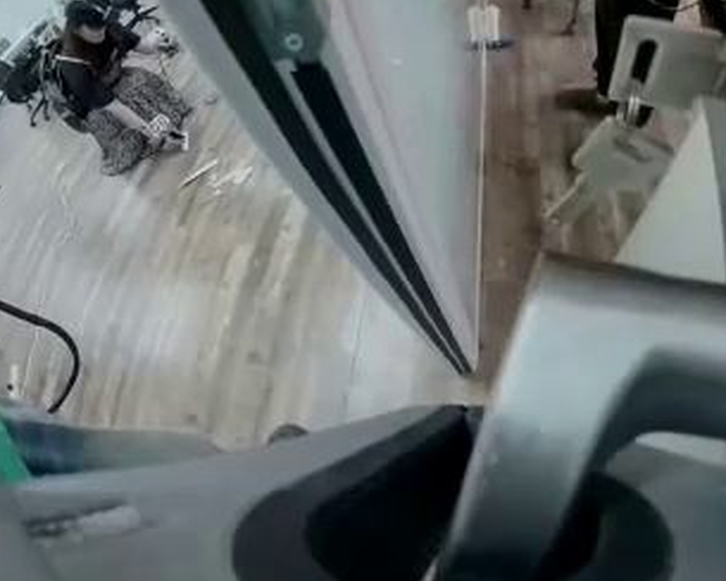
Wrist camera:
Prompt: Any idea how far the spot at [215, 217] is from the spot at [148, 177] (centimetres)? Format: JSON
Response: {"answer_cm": 68.3}

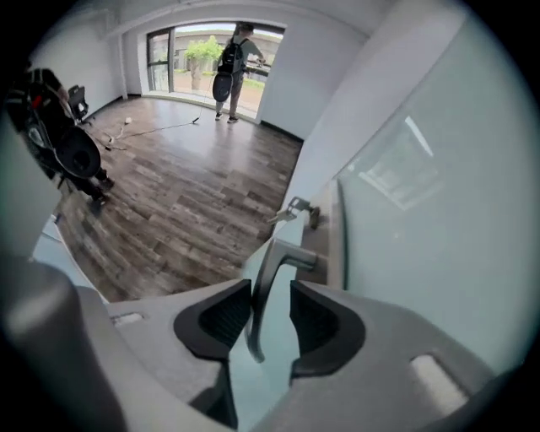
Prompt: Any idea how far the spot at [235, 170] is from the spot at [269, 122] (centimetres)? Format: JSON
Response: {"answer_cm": 140.6}

